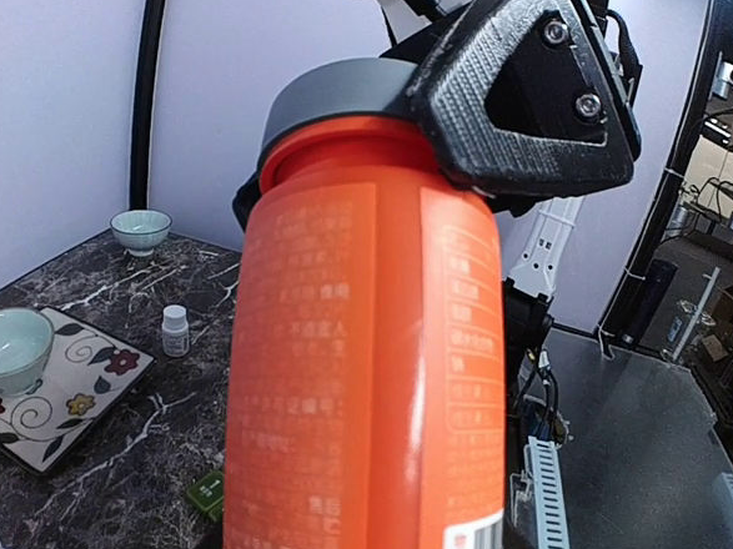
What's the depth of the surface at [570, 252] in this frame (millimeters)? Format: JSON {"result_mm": 735}
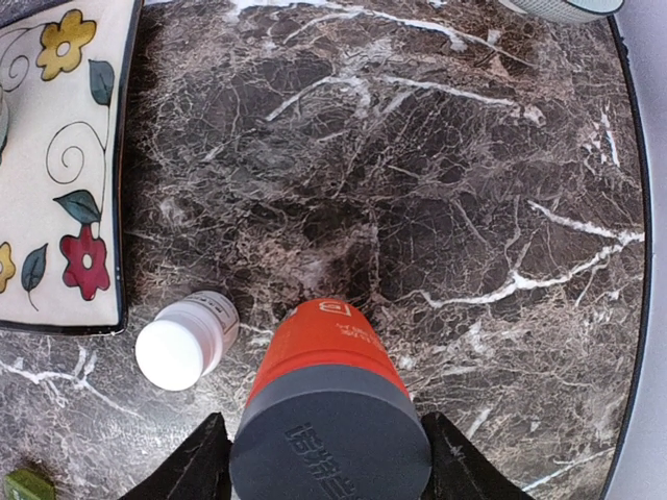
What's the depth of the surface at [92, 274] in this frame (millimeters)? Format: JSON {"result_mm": 164}
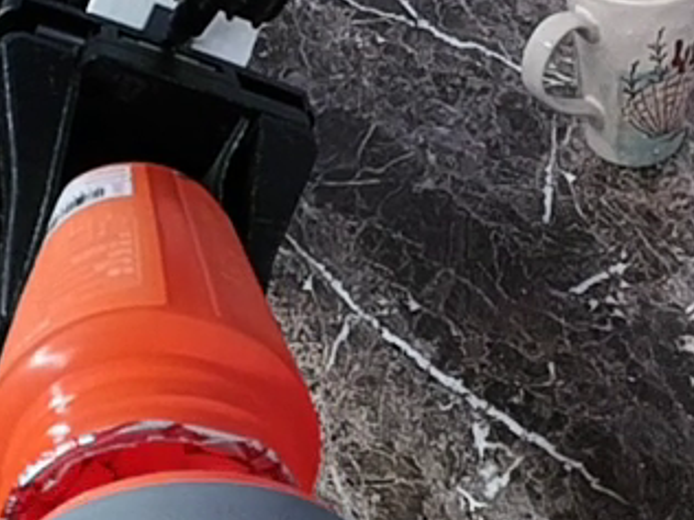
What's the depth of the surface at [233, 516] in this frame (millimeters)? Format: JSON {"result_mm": 74}
